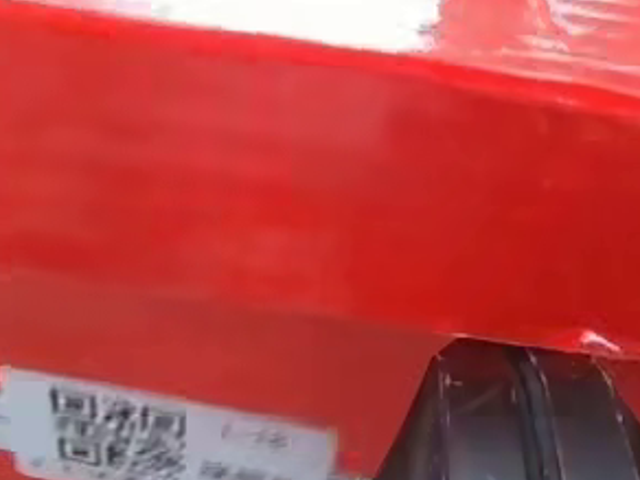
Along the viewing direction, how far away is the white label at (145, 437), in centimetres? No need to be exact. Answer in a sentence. The camera is separated from the white label at (145, 437) by 12 cm.
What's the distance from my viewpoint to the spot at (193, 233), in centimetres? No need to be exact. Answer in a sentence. In this image, the depth of the spot at (193, 233) is roughly 8 cm.
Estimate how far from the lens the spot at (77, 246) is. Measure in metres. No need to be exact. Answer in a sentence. The distance between the lens and the spot at (77, 246) is 0.08 m.
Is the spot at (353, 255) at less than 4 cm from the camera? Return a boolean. false
